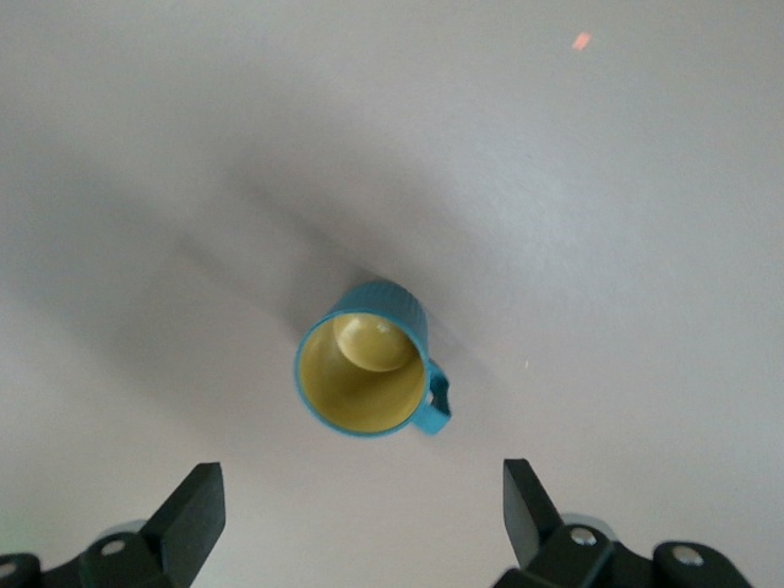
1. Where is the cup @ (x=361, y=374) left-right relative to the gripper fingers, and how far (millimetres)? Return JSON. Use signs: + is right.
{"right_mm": -12}
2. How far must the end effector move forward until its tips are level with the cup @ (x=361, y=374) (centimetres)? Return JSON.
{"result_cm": 19.2}
